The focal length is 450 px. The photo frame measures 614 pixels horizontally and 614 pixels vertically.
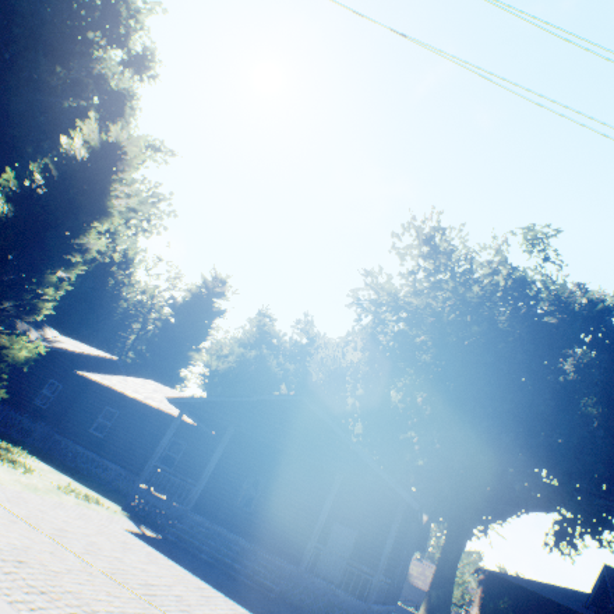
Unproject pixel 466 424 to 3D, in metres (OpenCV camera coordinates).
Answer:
(10.95, 8.04, 29.72)

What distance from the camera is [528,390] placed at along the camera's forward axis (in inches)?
1199

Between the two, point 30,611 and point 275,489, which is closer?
point 30,611

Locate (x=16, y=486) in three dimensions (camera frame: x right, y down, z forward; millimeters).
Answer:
(-7725, 4810, 12385)

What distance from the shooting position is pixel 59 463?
23.1 metres

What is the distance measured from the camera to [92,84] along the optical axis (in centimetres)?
3856

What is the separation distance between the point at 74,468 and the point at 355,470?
1659 cm

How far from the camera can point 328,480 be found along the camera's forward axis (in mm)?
19707

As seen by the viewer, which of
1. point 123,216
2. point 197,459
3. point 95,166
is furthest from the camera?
point 123,216

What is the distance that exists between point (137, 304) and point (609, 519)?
51857mm

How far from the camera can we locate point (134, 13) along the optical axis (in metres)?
44.7

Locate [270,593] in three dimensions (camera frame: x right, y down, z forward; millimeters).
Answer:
(-1097, 8950, 13962)

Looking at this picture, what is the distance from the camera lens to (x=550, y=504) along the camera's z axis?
3157 centimetres

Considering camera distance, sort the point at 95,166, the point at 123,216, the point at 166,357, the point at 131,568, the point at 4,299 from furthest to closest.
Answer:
1. the point at 166,357
2. the point at 123,216
3. the point at 95,166
4. the point at 4,299
5. the point at 131,568

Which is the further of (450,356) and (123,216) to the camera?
(123,216)

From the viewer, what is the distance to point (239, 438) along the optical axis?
2090 cm

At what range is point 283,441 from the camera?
58.8 ft

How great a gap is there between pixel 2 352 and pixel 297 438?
1151cm

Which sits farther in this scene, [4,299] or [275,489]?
[275,489]

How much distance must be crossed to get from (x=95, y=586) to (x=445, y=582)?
31.3 metres

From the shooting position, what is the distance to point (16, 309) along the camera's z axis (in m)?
17.7

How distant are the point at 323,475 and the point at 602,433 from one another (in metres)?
27.5

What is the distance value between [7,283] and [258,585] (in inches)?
549
